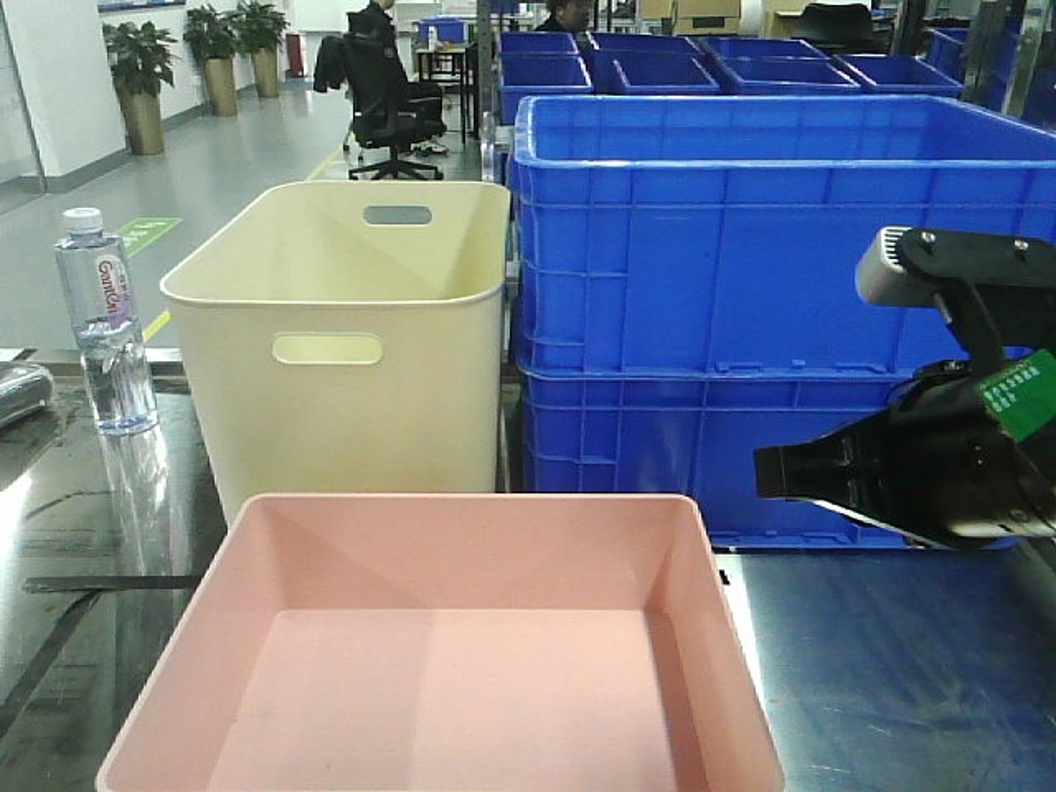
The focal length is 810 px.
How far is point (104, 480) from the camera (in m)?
0.79
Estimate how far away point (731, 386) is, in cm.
62.2
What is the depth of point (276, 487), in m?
0.64
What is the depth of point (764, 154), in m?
0.84
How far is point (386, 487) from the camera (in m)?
0.64
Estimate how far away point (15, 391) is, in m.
0.85
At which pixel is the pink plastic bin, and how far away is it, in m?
(476, 642), 0.589 m
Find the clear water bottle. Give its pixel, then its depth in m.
(98, 269), 0.790 m
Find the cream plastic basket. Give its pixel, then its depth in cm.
(330, 342), 94.7 cm
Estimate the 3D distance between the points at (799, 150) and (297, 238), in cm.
54.2
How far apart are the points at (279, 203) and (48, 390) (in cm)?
32.4
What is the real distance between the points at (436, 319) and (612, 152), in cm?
36.7
